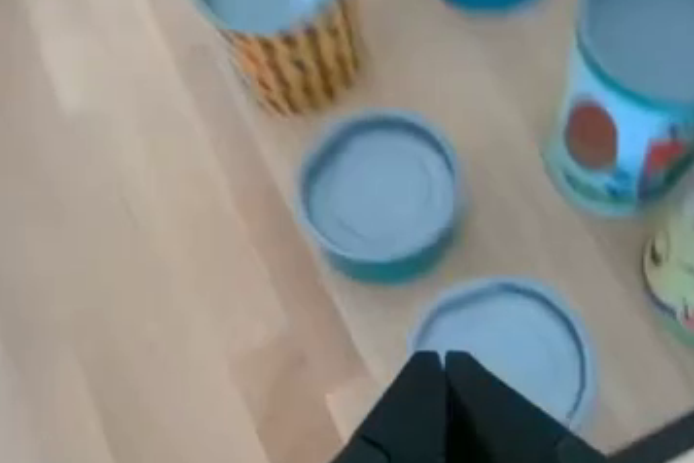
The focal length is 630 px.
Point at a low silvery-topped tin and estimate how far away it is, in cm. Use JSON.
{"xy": [510, 343], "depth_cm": 22.2}
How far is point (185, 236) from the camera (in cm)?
44.6
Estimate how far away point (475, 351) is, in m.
0.222
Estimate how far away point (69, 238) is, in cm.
45.6
